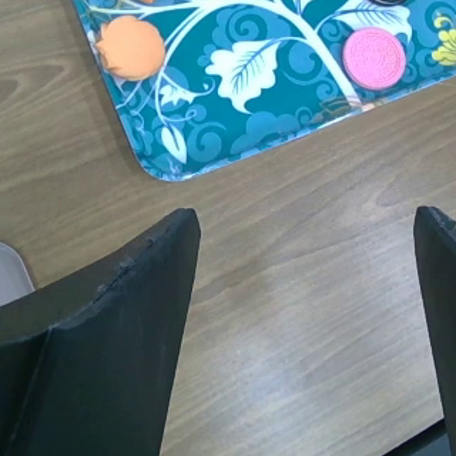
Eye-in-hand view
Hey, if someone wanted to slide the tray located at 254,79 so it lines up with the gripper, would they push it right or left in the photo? Right
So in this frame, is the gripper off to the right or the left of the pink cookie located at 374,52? Left
